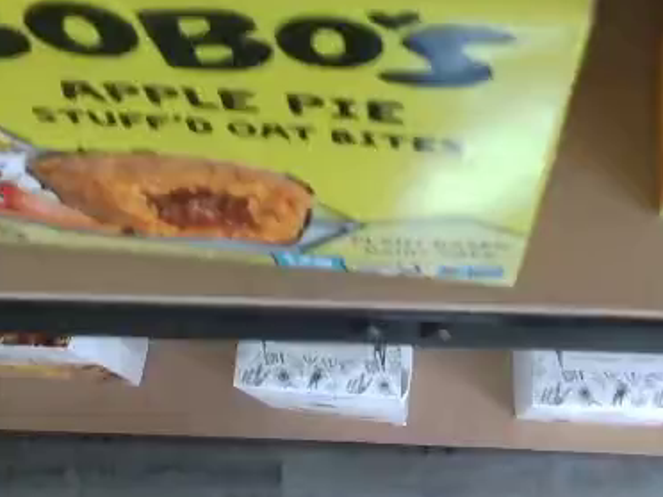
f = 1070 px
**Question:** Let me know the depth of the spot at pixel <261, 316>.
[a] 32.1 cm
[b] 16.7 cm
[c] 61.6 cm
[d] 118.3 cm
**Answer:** a

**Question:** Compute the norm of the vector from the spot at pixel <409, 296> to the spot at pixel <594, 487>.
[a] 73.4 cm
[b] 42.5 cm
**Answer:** a

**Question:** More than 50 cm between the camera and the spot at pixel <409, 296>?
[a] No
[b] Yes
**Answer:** a

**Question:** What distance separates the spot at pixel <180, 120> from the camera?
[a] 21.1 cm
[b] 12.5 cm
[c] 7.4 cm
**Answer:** a

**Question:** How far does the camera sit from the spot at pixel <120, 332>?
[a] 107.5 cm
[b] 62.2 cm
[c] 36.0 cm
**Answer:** c

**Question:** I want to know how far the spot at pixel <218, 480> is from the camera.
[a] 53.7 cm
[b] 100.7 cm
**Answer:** b

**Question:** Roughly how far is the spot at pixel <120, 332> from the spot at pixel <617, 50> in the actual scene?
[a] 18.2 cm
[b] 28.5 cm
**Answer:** a

